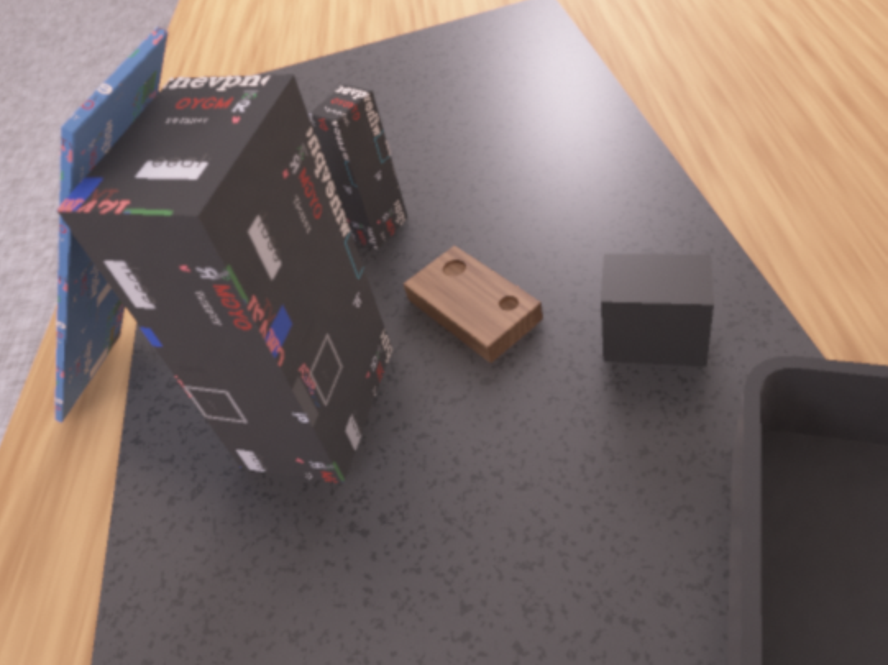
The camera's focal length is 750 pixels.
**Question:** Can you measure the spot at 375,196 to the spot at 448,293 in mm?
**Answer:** 72 millimetres.

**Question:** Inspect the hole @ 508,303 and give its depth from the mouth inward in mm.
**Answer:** 4 millimetres.

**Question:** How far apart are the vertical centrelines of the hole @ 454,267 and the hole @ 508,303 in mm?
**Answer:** 39 millimetres.

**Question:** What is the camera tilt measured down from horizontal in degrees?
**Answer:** 49°.

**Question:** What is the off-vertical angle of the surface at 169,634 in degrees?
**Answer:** 90°.

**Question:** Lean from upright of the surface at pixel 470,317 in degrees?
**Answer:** 90°.

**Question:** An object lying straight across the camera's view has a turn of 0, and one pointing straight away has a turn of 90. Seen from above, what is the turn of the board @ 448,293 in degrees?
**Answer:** 49°.

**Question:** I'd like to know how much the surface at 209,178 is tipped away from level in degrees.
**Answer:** 0°.

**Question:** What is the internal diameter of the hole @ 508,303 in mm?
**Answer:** 10 millimetres.

